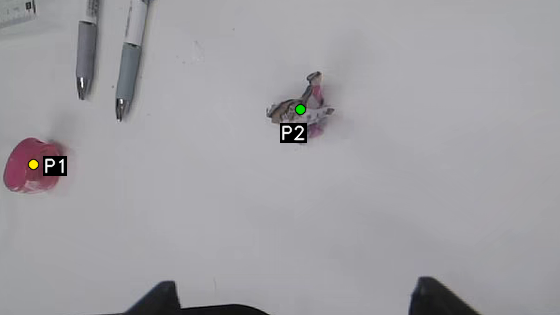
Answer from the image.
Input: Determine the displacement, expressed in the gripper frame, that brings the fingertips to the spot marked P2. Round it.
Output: 1 centimeter right, 1 centimeter up, 17 centimeters forward
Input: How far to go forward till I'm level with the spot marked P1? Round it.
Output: approx. 22 centimeters
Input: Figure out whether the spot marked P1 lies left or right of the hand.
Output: left
